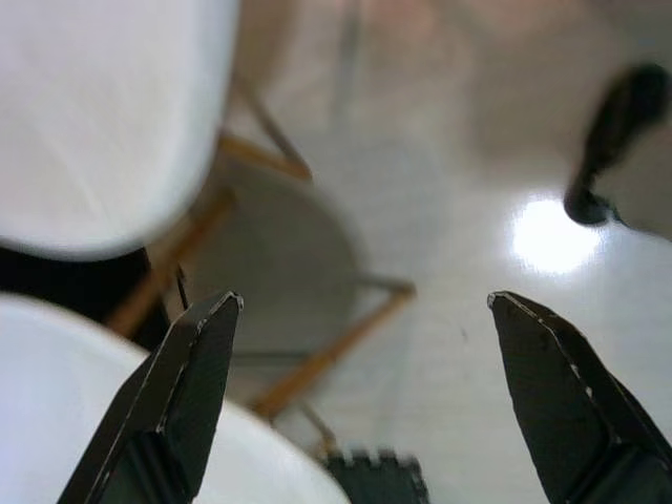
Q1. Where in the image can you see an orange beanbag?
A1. Not in view.

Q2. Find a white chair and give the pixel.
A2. (104, 116)

